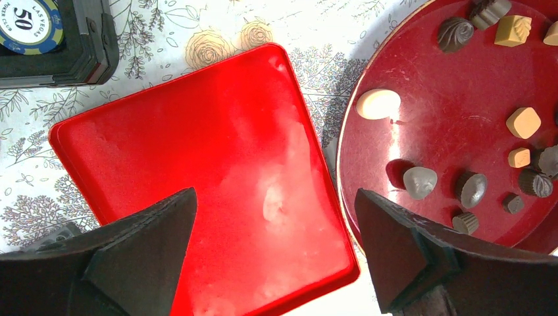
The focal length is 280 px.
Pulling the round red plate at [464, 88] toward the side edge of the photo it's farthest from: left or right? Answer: left
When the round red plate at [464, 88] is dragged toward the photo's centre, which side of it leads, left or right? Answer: left
